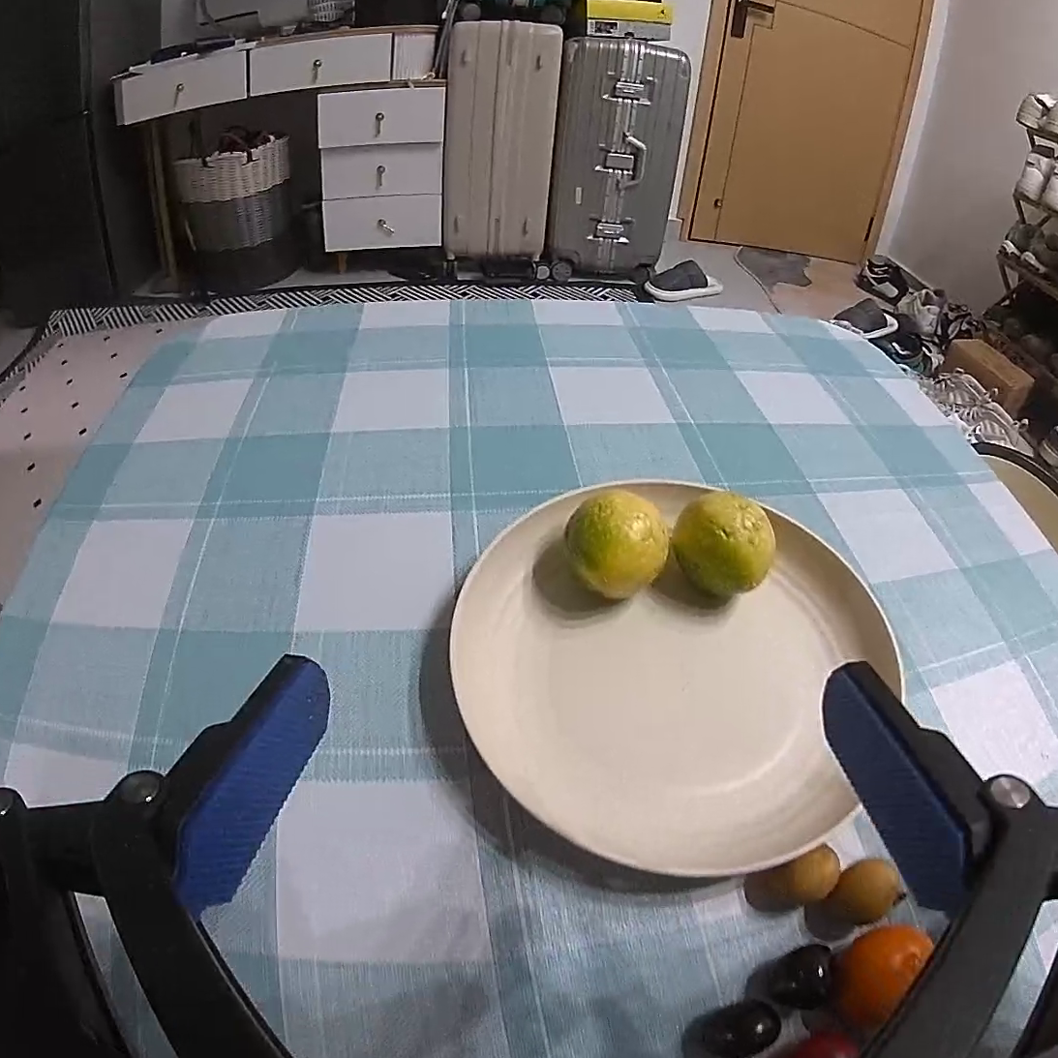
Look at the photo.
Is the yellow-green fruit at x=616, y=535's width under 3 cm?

No.

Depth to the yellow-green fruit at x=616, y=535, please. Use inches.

9.8 in.

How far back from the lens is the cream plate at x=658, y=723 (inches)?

9.1 in.

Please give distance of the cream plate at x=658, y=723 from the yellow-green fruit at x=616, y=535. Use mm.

81 mm.

